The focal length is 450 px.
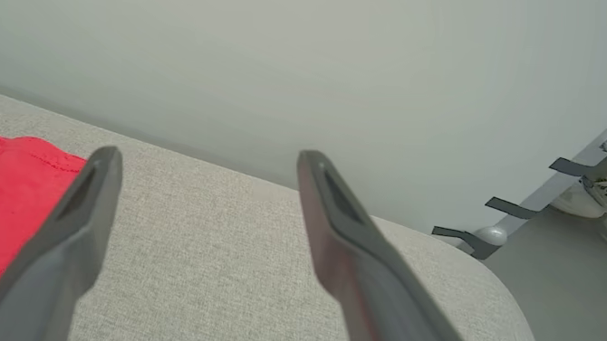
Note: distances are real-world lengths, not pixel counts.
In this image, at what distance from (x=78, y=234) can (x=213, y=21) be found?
0.478 m

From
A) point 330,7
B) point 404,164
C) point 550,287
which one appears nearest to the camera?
point 330,7

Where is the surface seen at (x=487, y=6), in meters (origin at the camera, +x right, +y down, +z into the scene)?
(0.182, -0.166, 0.485)

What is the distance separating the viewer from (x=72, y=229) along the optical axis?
7.7cm

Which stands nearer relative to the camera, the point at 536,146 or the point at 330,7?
the point at 330,7

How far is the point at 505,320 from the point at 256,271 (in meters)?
0.243

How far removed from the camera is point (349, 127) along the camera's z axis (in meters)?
0.613

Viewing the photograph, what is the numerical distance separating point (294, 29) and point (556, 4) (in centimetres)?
25.3

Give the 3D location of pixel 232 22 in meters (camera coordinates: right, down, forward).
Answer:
(-0.081, -0.175, 0.510)

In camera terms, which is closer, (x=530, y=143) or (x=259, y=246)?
(x=259, y=246)

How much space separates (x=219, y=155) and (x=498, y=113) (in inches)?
14.11

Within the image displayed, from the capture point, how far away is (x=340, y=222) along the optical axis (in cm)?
9.2

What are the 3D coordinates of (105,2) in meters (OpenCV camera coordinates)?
(-0.242, -0.209, 0.499)

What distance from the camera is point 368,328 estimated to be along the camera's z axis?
0.077m

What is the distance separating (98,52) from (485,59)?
1.539 feet

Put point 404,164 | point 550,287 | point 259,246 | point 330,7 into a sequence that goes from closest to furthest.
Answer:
point 259,246, point 330,7, point 404,164, point 550,287

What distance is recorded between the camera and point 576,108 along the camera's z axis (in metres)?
0.567

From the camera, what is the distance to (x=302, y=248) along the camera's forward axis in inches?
16.03

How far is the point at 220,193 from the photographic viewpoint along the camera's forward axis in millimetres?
413

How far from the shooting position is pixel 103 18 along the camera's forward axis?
515 mm

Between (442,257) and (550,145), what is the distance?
22.8cm

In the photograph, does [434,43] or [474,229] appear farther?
[474,229]

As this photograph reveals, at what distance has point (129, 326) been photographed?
29.1 cm
